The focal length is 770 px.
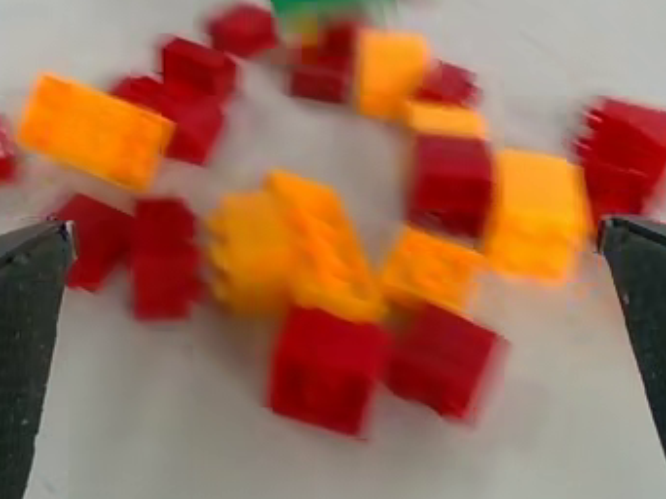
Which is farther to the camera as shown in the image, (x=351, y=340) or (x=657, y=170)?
(x=657, y=170)

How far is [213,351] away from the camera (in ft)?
0.870

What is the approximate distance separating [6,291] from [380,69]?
299mm

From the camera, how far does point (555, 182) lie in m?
0.294

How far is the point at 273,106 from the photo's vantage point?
370 millimetres

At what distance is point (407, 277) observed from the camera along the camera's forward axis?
27.3 centimetres

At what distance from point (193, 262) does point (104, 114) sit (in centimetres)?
8.3

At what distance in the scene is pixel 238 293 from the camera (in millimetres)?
262

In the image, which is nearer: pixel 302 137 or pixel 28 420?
pixel 28 420

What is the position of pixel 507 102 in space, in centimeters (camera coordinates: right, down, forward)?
(9.0, -7.6, 39.5)

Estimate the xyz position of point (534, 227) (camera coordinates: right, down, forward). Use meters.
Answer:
(0.073, -0.009, 0.283)

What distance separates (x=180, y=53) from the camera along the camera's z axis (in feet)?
1.121

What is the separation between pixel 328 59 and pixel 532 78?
11.6 centimetres

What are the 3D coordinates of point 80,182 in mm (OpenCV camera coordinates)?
(-101, -27, 303)

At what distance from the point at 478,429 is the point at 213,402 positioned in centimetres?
8.5

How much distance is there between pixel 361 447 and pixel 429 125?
13.6 cm

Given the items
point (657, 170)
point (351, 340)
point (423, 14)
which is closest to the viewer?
point (351, 340)

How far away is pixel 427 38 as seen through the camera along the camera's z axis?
439 millimetres

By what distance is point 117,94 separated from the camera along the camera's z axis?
0.323 m

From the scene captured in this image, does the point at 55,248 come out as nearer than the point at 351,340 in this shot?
Yes

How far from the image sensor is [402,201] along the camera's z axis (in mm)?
329

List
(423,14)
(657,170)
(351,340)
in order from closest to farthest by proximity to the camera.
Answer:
1. (351,340)
2. (657,170)
3. (423,14)

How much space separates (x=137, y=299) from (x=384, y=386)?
0.283 feet
